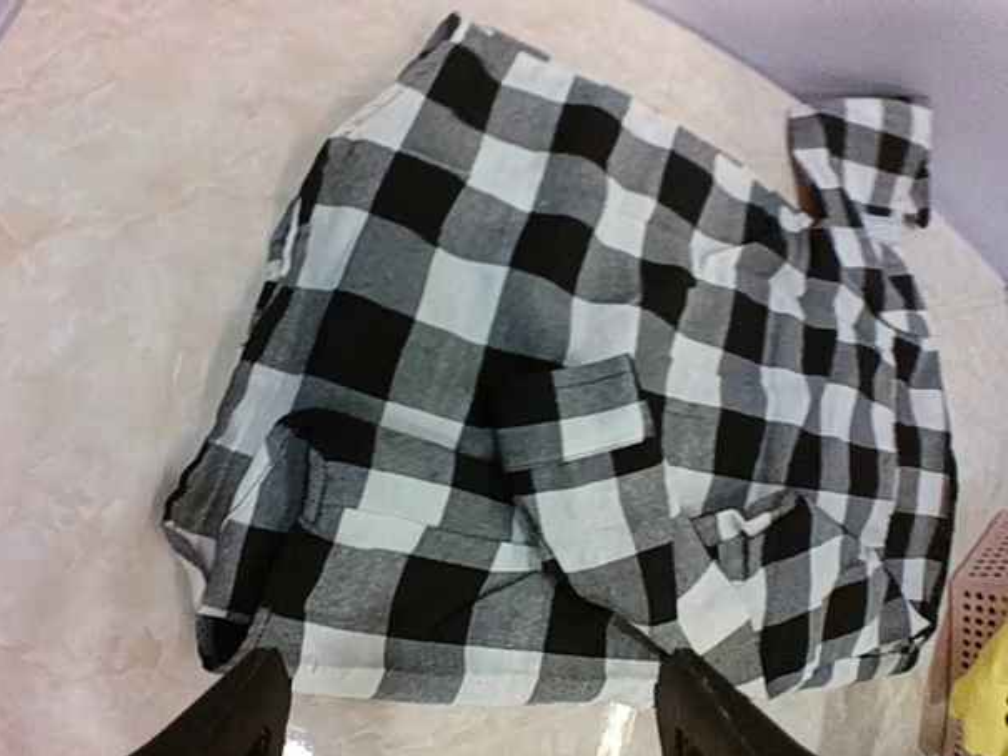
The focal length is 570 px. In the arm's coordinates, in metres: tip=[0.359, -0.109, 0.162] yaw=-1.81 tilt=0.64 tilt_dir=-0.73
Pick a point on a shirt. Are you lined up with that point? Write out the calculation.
Shirt: at (577, 412)
Going straight down, the gripper lands at: (360, 559)
Gap right in the picture ~ 0.096 m
Gap up in the picture ~ 0.063 m
Picture right, in the arm's axes = (cos(yaw), sin(yaw)) = (cos(-1.81), sin(-1.81)) = (-0.237, -0.972)
Picture up, in the arm's axes = (-sin(yaw), cos(yaw)) = (0.972, -0.237)
Move = gap right * picture right + gap up * picture up = 0.096 * (-0.237, -0.972) + 0.063 * (0.972, -0.237) = (0.038, -0.108) m
Target = tip + move = (0.359, -0.109) + (0.038, -0.108) = (0.397, -0.217) m
Distance to move = sqrt(0.038**2 + (-0.108)**2) = 0.114 m
Lined up (within 0.02 m)? 0.114 >= 0.02, so no
